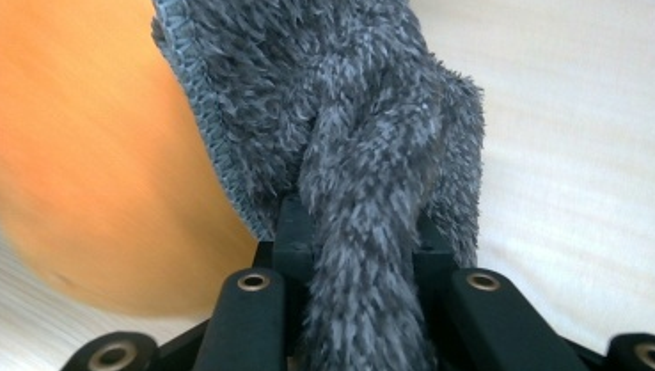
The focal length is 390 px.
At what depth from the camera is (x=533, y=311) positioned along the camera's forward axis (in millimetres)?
66

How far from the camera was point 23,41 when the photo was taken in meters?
0.125

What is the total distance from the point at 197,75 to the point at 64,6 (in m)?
0.078

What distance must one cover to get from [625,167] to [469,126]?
0.127 meters

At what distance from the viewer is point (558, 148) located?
0.709 feet

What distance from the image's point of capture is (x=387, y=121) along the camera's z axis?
92mm

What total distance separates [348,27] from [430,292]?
6.8 centimetres

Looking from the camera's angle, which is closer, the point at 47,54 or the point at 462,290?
the point at 462,290

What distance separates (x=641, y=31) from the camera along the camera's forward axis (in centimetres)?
25.8

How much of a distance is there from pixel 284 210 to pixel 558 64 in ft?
0.763

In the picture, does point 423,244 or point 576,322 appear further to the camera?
point 576,322

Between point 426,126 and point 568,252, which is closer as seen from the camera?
point 426,126

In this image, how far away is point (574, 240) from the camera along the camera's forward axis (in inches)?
7.44

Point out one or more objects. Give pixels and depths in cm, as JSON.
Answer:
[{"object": "orange plush", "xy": [71, 160], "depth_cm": 12.6}]

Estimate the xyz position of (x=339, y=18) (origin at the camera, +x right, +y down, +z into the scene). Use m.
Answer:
(0.003, -0.044, 0.102)

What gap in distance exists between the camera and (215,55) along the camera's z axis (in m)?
0.090

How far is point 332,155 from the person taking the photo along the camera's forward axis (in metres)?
0.093

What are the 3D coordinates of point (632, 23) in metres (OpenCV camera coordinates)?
(0.200, -0.106, 0.262)
